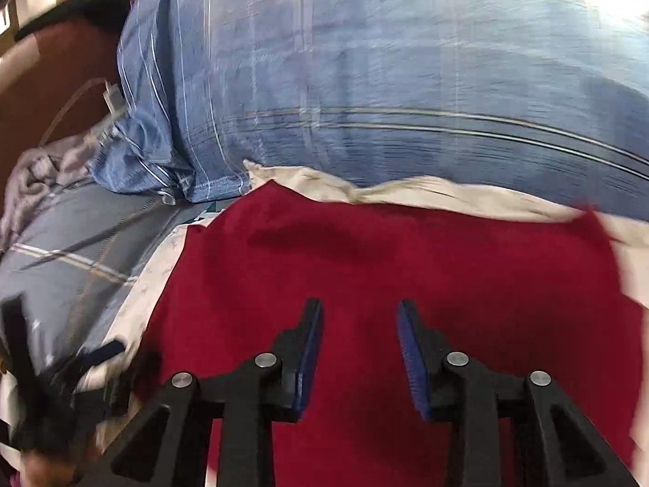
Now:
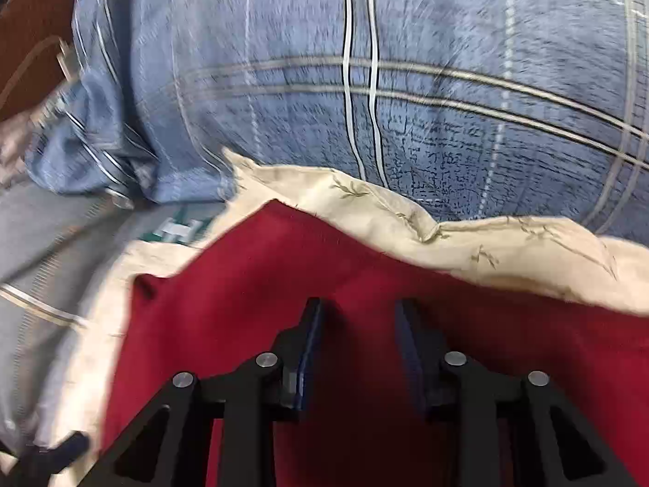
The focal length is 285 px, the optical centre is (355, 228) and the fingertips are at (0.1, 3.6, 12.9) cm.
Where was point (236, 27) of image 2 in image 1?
[248, 90]
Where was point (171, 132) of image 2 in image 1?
[207, 153]
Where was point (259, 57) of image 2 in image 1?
[261, 109]
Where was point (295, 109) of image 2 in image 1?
[281, 136]
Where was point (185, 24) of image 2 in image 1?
[217, 87]
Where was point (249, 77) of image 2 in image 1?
[256, 120]
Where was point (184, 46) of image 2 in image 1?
[218, 100]
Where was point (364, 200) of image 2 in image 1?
[318, 181]
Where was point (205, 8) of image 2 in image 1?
[229, 78]
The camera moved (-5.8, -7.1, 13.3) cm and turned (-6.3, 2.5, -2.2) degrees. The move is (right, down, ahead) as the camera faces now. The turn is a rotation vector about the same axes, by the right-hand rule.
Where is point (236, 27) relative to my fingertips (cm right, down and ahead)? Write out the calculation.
In image 1: (248, 90)
Lens distortion: too large to triangulate
Estimated depth ≈ 14.7 cm
Right of the camera ≈ -8.2 cm
Down from the camera ≈ -13.8 cm
From the fingertips = (right, down, depth) - fingertips = (-8.2, -13.8, 14.7) - (0.1, 3.6, 12.9) = (-8.3, -17.4, 1.8) cm
Would the fingertips close on that exact spot? no
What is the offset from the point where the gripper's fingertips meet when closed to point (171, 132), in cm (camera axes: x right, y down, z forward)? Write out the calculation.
In image 1: (207, 153)
Lens distortion: too large to triangulate
Estimated depth ≈ 22.3 cm
Right of the camera ≈ -17.9 cm
Down from the camera ≈ -9.3 cm
From the fingertips = (right, down, depth) - fingertips = (-17.9, -9.3, 22.3) - (0.1, 3.6, 12.9) = (-18.0, -12.9, 9.4) cm
Would the fingertips close on that exact spot? no
